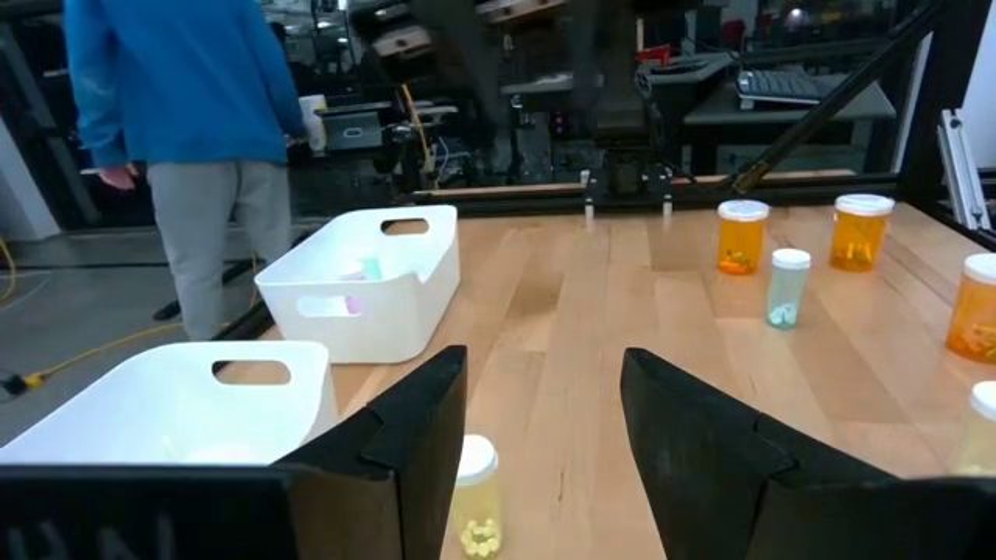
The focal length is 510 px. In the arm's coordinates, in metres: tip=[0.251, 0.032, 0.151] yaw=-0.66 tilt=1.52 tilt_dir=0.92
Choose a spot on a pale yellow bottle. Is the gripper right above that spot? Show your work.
Pale yellow bottle: at (475, 514)
Going straight down, the gripper lands: below the picture
Gap right in the picture ≈ -0.036 m
Gap up in the picture ≈ 0.095 m
Picture right, in the arm's axes = (cos(yaw), sin(yaw)) = (cos(-0.66), sin(-0.66)) = (0.790, -0.613)
Picture up, in the arm's axes = (-sin(yaw), cos(yaw)) = (0.613, 0.790)
Move = gap right × picture right + gap up × picture up = -0.036 × (0.790, -0.613) + 0.095 × (0.613, 0.790) = (0.030, 0.097) m
Goal = tip + move = (0.251, 0.032) + (0.030, 0.097) = (0.281, 0.129) m
Distance to move = √(0.030² + 0.097²) = 0.102 m
Lined up (within 0.02 m)? 0.102 ≥ 0.02, so no
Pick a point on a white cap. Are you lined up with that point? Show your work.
White cap: at (478, 456)
Going straight down, the gripper lands: below the picture
Gap right in the picture ≈ -0.032 m
Gap up in the picture ≈ 0.099 m
Picture right, in the arm's axes = (cos(yaw), sin(yaw)) = (cos(-0.66), sin(-0.66)) = (0.790, -0.613)
Picture up, in the arm's axes = (-sin(yaw), cos(yaw)) = (0.613, 0.790)
Move = gap right × picture right + gap up × picture up = -0.032 × (0.790, -0.613) + 0.099 × (0.613, 0.790) = (0.035, 0.098) m
Goal = tip + move = (0.251, 0.032) + (0.035, 0.098) = (0.286, 0.130) m
Distance to move = √(0.035² + 0.098²) = 0.104 m
Lined up (within 0.02 m)? 0.104 ≥ 0.02, so no
